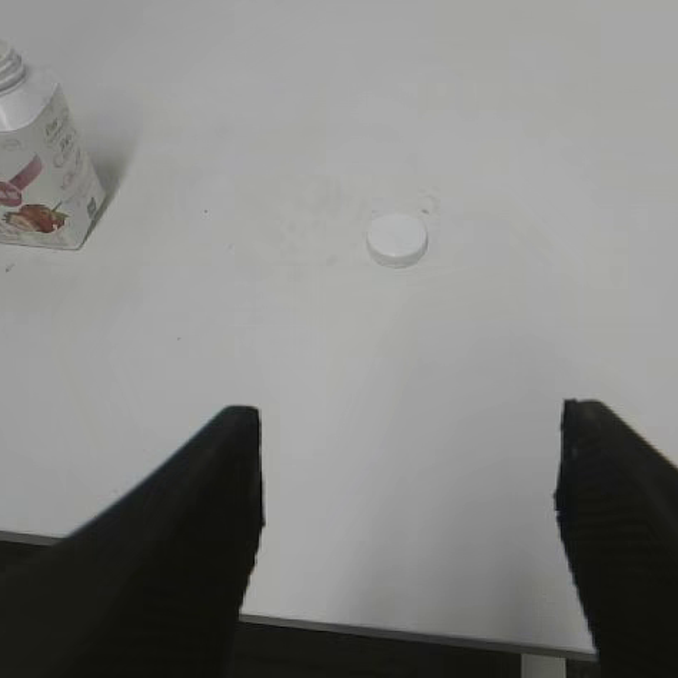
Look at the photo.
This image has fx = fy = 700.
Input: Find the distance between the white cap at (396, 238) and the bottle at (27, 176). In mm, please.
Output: approx 204 millimetres
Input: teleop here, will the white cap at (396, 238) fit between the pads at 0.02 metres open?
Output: Nope
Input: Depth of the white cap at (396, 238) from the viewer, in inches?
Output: 16.8 inches from the camera.
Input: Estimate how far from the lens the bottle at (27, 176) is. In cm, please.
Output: Around 38.0 centimetres.
